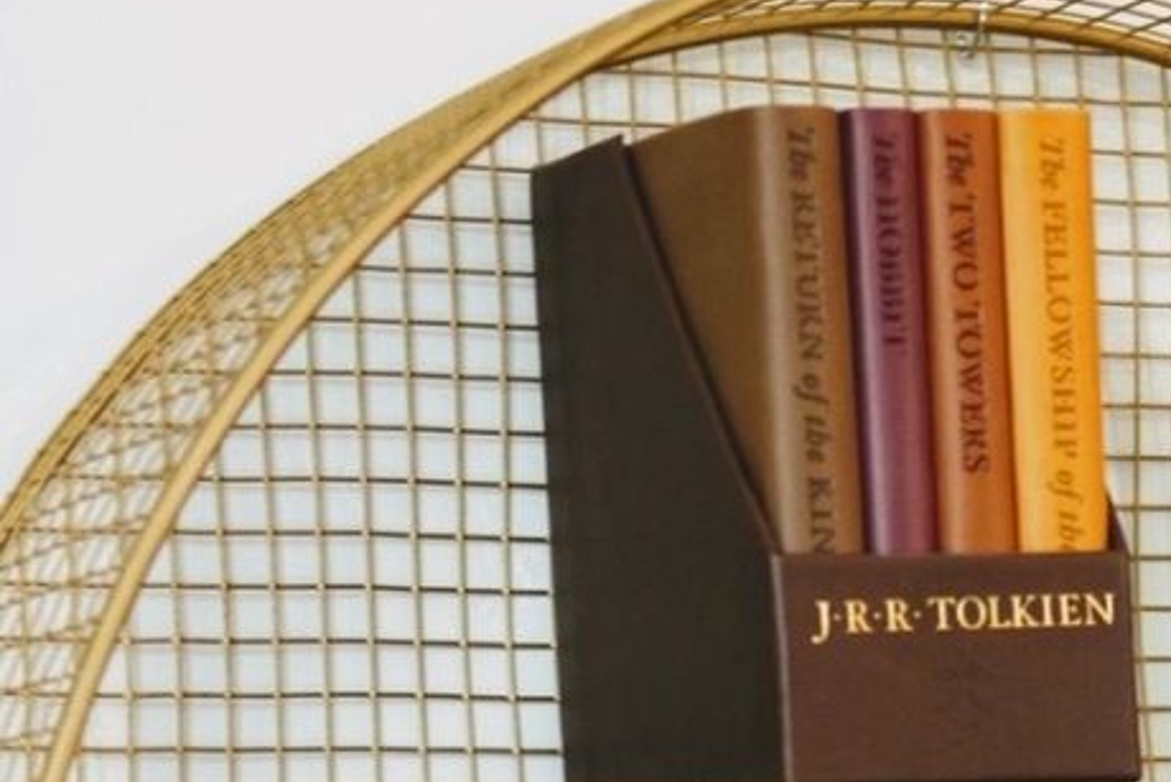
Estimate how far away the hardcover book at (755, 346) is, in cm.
156.3
